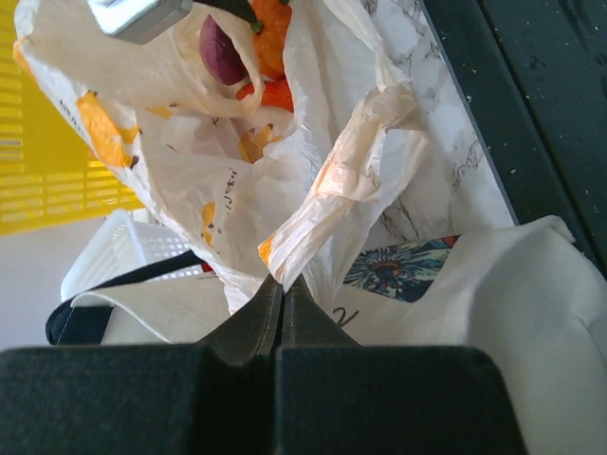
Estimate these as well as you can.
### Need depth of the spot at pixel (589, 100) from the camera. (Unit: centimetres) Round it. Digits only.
24

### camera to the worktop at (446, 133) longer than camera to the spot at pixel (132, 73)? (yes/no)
yes

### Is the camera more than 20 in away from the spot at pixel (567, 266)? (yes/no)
no

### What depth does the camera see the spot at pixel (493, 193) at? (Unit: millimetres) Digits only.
288

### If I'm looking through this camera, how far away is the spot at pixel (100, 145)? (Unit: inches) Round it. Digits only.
8

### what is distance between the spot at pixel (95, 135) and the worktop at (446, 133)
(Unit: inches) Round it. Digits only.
10

